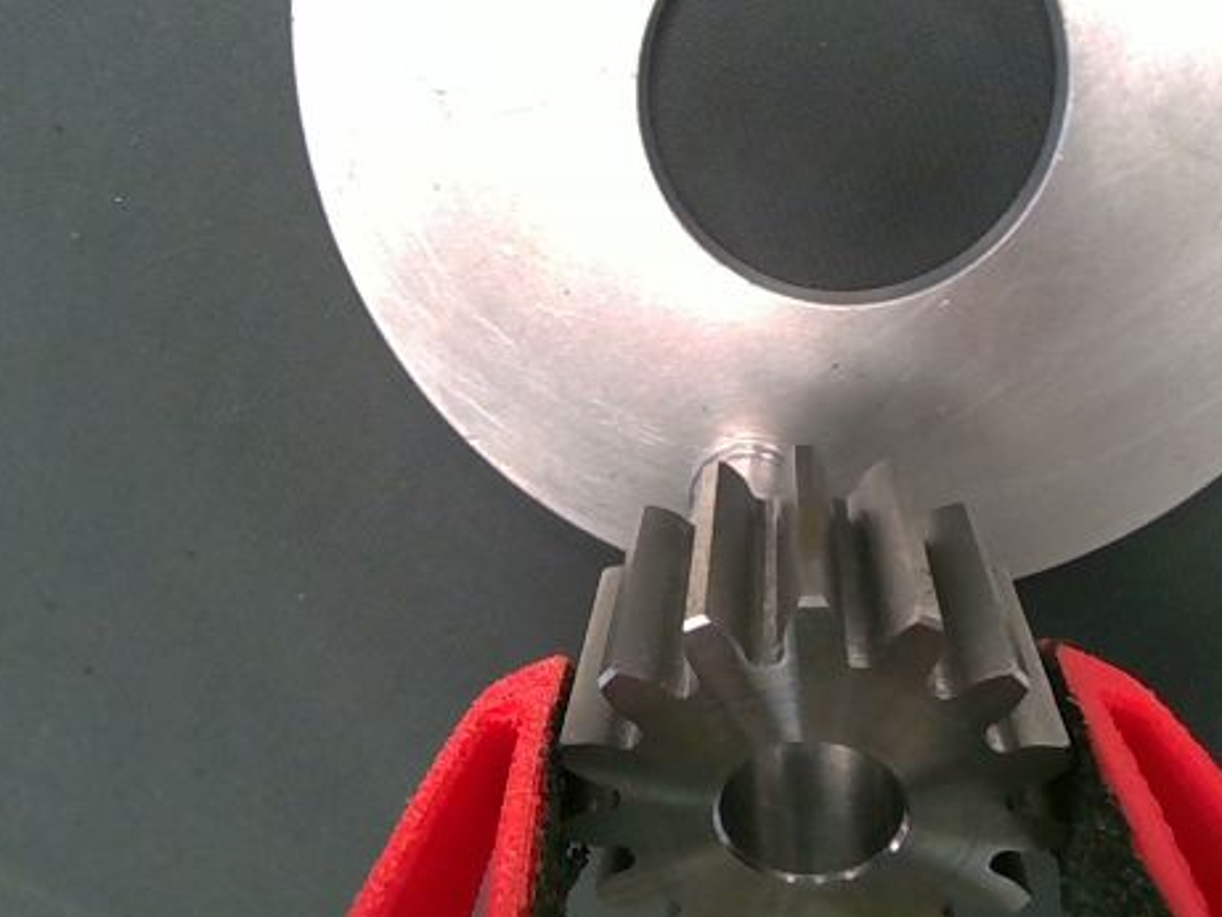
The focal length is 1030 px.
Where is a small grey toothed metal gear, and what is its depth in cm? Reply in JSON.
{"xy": [817, 740], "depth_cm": 8.1}
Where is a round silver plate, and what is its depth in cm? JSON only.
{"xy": [1212, 226], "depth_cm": 12.0}
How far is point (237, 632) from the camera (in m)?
0.164
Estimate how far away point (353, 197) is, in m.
0.129
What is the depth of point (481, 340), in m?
0.134
